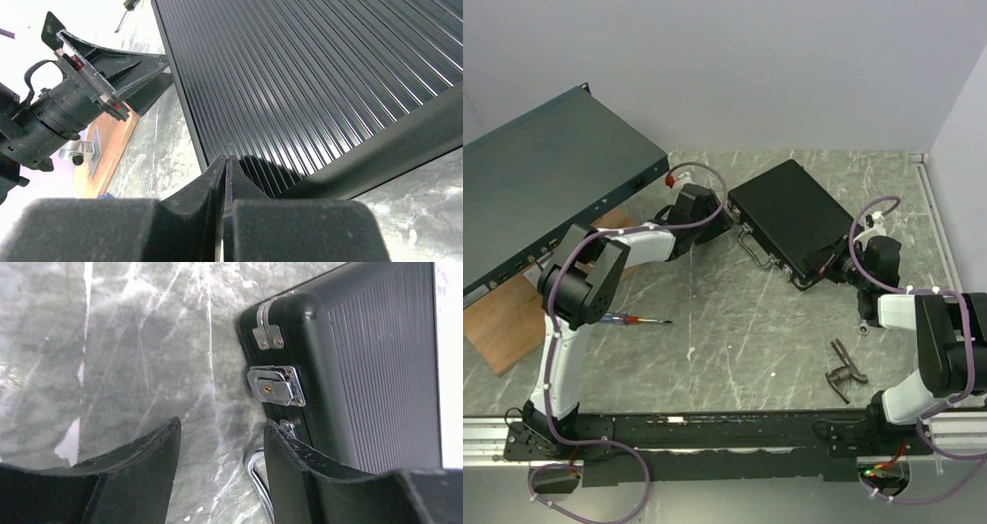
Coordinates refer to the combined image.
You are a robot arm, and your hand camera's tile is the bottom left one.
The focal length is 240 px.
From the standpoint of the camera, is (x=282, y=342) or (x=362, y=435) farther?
(x=362, y=435)

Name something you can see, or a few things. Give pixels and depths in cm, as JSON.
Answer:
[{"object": "fastened silver latch", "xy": [276, 386], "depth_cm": 15.4}]

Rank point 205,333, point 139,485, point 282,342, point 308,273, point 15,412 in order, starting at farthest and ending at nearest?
point 308,273
point 205,333
point 282,342
point 15,412
point 139,485

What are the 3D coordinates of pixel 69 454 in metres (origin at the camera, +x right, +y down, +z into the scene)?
(-0.083, 0.031, 0.120)

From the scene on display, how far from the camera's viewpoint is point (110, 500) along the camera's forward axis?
6.3 cm

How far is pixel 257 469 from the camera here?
0.194 metres

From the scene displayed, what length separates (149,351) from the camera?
5.44 inches

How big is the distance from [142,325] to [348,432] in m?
0.143

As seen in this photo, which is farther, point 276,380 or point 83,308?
point 276,380

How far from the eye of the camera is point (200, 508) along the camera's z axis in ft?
0.556

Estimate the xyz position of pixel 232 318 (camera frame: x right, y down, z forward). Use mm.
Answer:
(1, -55, 170)

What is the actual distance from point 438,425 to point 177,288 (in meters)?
0.332

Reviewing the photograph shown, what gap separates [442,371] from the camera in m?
0.505

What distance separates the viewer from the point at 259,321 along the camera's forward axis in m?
0.145

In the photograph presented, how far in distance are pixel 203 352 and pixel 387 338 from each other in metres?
0.137

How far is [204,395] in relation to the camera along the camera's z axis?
0.162 metres

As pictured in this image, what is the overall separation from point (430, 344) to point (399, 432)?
10.2cm

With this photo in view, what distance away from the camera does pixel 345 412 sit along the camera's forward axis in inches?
5.80
